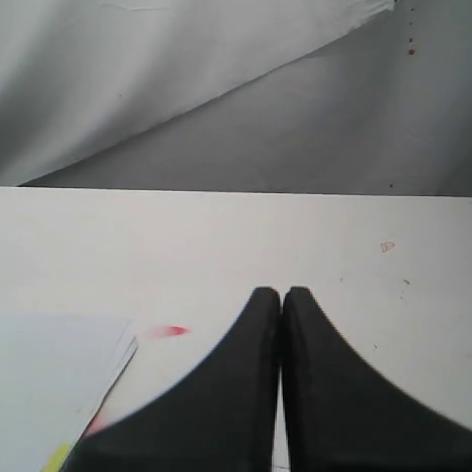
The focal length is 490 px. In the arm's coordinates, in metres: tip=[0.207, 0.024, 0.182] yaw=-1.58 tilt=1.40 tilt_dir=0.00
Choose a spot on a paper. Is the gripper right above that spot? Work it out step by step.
Paper: at (23, 382)
Where the gripper would land: below the image
Gap right in the image: about -0.203 m
Gap up in the image: about 0.189 m
Image right, in the arm's axes = (cos(yaw), sin(yaw)) = (cos(-1.58), sin(-1.58)) = (-0.009, -1.000)
Image up, in the arm's axes = (-sin(yaw), cos(yaw)) = (1.000, -0.009)
Move = gap right * image right + gap up * image up = -0.203 * (-0.009, -1.000) + 0.189 * (1.000, -0.009) = (0.191, 0.201) m
Goal = tip + move = (0.207, 0.024) + (0.191, 0.201) = (0.398, 0.225) m
Distance to move = sqrt(0.191^2 + 0.201^2) = 0.277 m
Lined up (within 0.02 m)? 0.277 >= 0.02, so no
